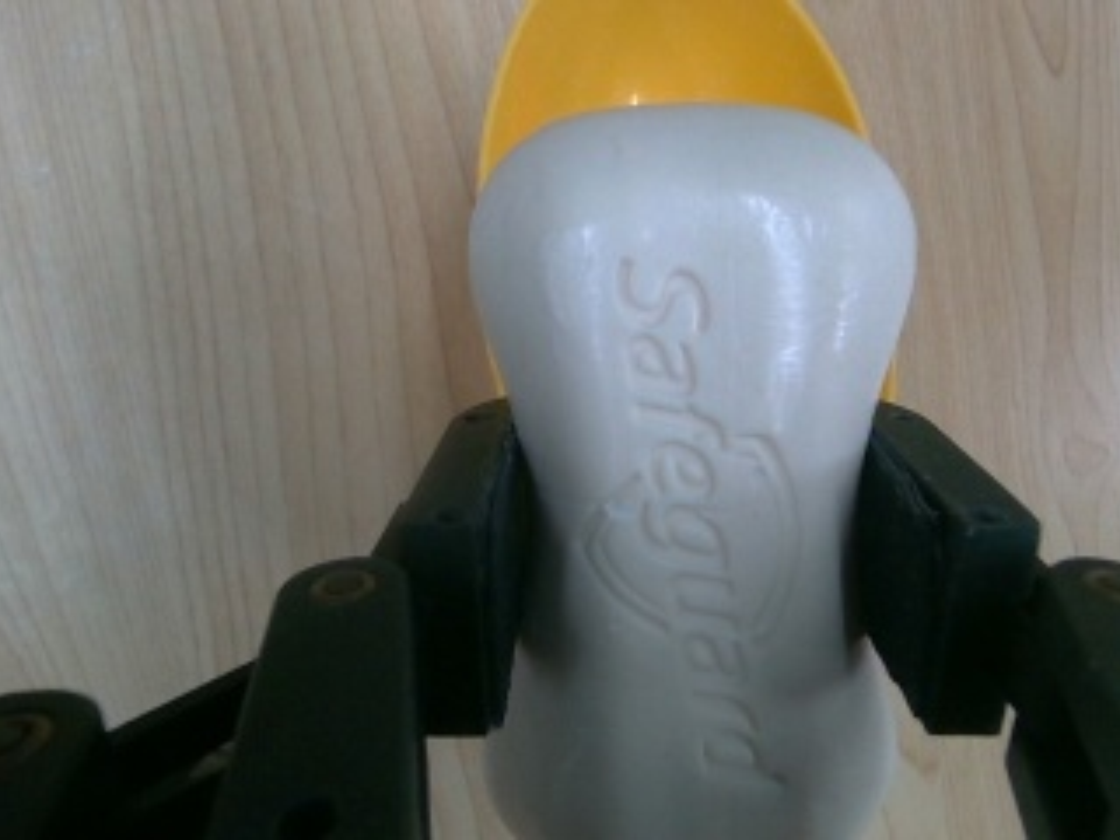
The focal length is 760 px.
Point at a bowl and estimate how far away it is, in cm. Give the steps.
Location: (670, 61)
Endpoints: (491, 96), (831, 52)
Span in pixels = √((831 − 491)² + (96 − 52)²) = 343 px
Actual span ≈ 8.6 cm
Depth = focal length × actual span ÷ span in pixels = 760 × 8.6 ÷ 343 = 19.1 cm
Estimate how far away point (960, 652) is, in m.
0.071
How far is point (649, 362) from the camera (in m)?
0.073
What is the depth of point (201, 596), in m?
0.174
